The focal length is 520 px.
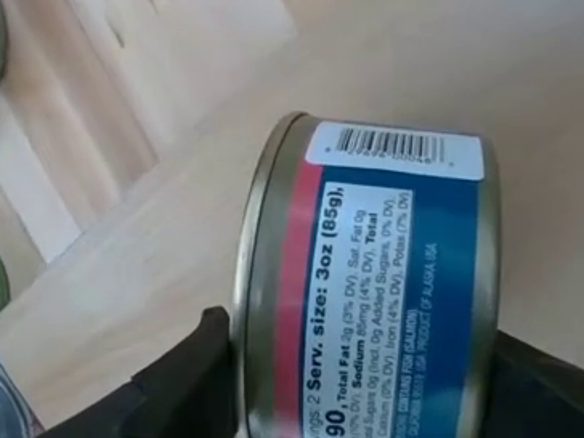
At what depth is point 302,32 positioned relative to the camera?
0.518 feet

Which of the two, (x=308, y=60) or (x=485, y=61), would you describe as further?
(x=308, y=60)

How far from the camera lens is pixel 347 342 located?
83 mm

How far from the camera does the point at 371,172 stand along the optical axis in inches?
3.60

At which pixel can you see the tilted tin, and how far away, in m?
[365, 304], 0.082 m

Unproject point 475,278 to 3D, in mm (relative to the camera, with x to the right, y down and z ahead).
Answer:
(29, 10, 82)

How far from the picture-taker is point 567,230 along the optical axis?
13.6 cm

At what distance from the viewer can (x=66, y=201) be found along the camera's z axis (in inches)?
11.72

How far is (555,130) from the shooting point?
0.130 metres

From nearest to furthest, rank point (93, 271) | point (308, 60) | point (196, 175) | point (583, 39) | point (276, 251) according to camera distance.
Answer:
point (276, 251), point (583, 39), point (308, 60), point (196, 175), point (93, 271)

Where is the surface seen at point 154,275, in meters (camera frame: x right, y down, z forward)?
(-0.055, 0.023, 0.208)

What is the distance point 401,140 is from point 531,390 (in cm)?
5.0

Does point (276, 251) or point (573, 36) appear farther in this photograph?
point (573, 36)

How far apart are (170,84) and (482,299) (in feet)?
0.646

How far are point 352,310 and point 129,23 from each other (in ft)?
0.689

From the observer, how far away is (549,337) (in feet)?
0.477

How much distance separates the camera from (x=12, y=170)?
12.29 inches

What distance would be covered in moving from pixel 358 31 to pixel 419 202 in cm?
7.8
